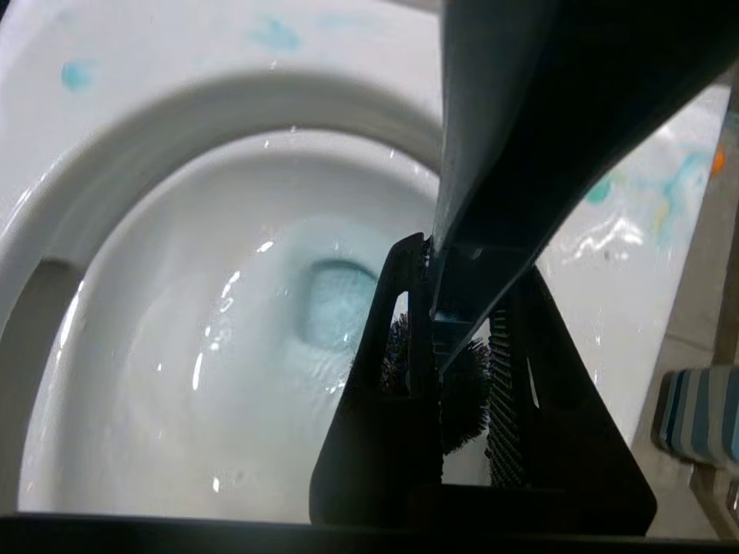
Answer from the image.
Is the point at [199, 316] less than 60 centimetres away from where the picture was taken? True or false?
True

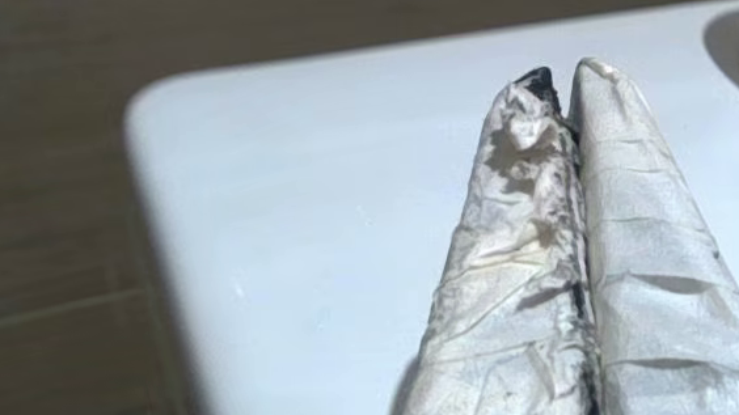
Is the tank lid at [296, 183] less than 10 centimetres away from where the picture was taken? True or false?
False

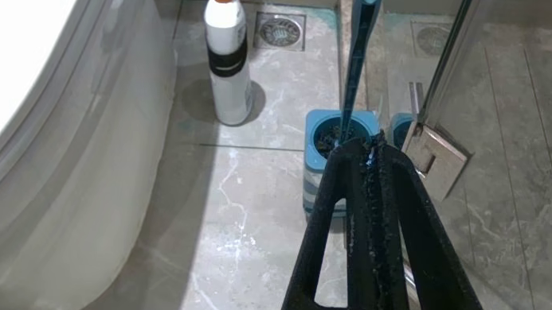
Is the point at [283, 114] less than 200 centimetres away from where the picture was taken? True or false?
True

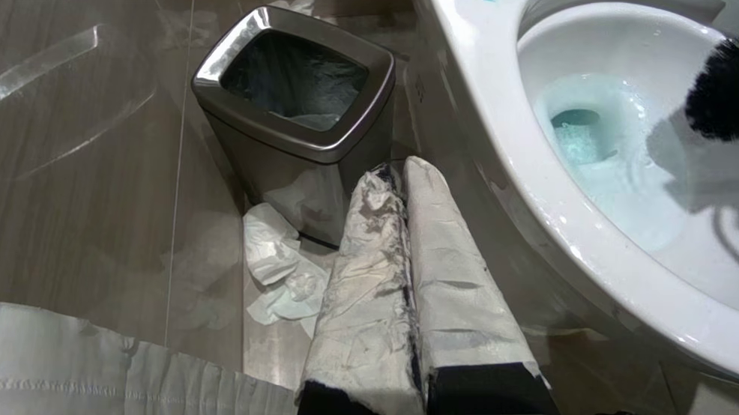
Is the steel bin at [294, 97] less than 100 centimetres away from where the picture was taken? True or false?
True

